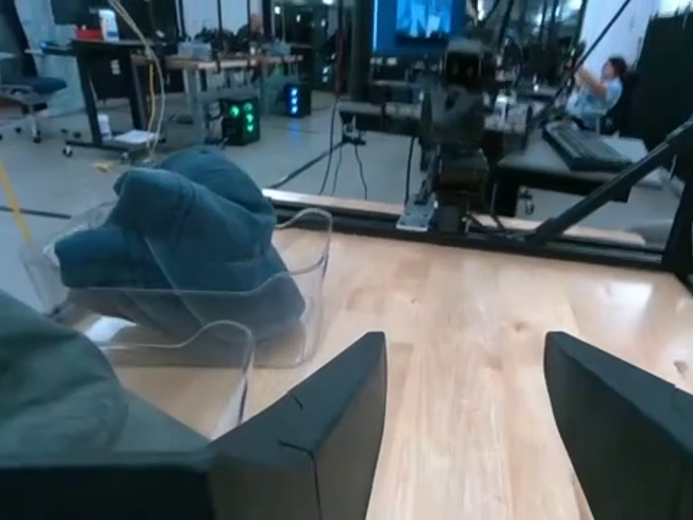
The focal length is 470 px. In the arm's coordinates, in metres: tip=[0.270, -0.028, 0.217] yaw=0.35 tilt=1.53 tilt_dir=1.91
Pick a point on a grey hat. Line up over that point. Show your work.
Grey hat: at (42, 403)
Spot straight below the gripper: below the image
Gap right in the image: about -0.196 m
Gap up in the image: about 0.104 m
Image right, in the arm's axes = (cos(yaw), sin(yaw)) = (cos(0.35), sin(0.35)) = (0.939, 0.343)
Image up, in the arm's axes = (-sin(yaw), cos(yaw)) = (-0.343, 0.939)
Move = gap right * image right + gap up * image up = -0.196 * (0.939, 0.343) + 0.104 * (-0.343, 0.939) = (-0.220, 0.030) m
Target = tip + move = (0.270, -0.028) + (-0.220, 0.030) = (0.050, 0.002) m
Length of the move = sqrt((-0.220)^2 + 0.030^2) = 0.222 m
Lined up before the move (within 0.02 m)? 0.222 >= 0.02, so no
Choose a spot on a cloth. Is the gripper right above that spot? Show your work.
Cloth: at (176, 267)
Spot straight below the gripper: below the image
Gap right in the image: about -0.205 m
Gap up in the image: about 0.274 m
Image right, in the arm's axes = (cos(yaw), sin(yaw)) = (cos(0.35), sin(0.35)) = (0.939, 0.343)
Image up, in the arm's axes = (-sin(yaw), cos(yaw)) = (-0.343, 0.939)
Move = gap right * image right + gap up * image up = -0.205 * (0.939, 0.343) + 0.274 * (-0.343, 0.939) = (-0.286, 0.187) m
Target = tip + move = (0.270, -0.028) + (-0.286, 0.187) = (-0.016, 0.159) m
Length of the move = sqrt((-0.286)^2 + 0.187^2) = 0.342 m
Lined up (within 0.02 m)? 0.342 >= 0.02, so no
